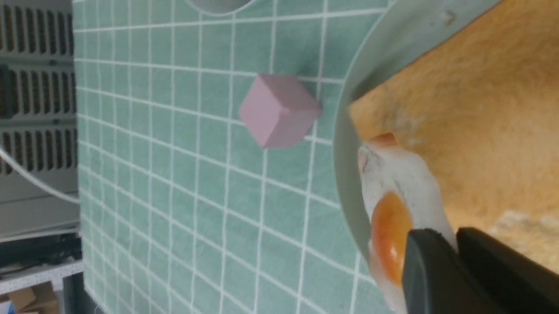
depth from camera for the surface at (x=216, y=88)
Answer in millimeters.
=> 350 mm
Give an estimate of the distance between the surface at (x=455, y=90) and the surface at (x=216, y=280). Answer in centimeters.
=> 28.6 cm
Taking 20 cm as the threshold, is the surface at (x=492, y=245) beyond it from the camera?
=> no
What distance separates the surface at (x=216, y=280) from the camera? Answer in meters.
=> 0.382 m
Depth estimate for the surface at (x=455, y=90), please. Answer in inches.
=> 7.2 in
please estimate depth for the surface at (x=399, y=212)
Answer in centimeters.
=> 14.5 cm
